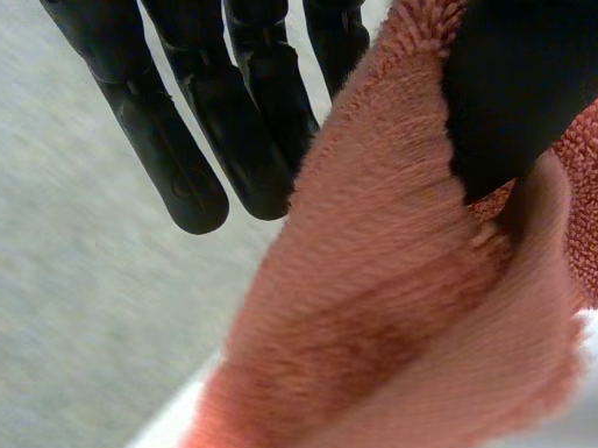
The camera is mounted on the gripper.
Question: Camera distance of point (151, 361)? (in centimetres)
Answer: Roughly 52.6 centimeters from the viewpoint.

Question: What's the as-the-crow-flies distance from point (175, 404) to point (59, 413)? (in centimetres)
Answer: My estimate is 11.6 centimeters.

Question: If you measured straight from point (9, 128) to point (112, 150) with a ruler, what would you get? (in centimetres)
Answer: Roughly 9.8 centimeters in a straight line.

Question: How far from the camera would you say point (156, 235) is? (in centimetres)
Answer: About 53.2 centimeters from the camera.

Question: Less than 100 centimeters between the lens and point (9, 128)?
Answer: yep

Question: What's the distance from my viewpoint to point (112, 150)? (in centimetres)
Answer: Maybe 51.4 centimeters.

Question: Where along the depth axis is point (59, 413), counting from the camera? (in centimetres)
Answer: Estimated at 48.7 centimeters.

